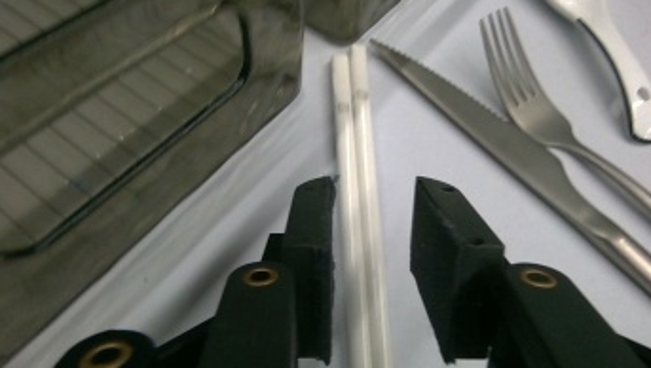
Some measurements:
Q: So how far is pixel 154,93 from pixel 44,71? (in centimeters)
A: 3.0 centimeters
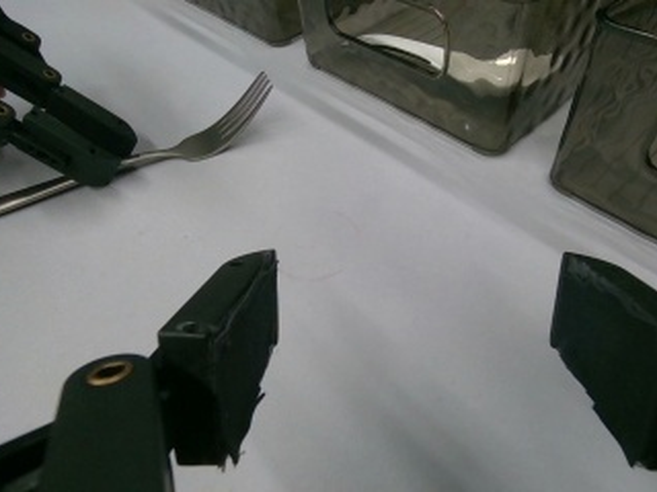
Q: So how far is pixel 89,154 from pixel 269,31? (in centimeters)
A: 15.0 centimeters
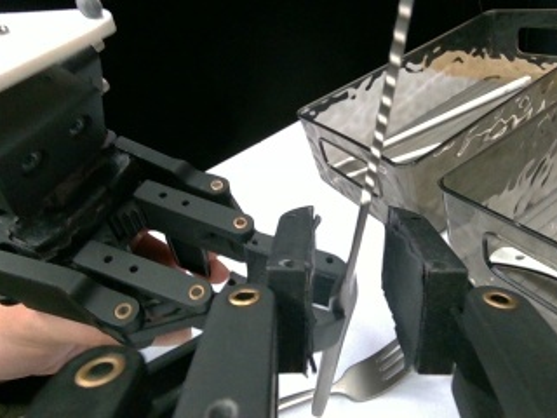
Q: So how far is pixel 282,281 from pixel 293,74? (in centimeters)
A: 68.4 centimeters
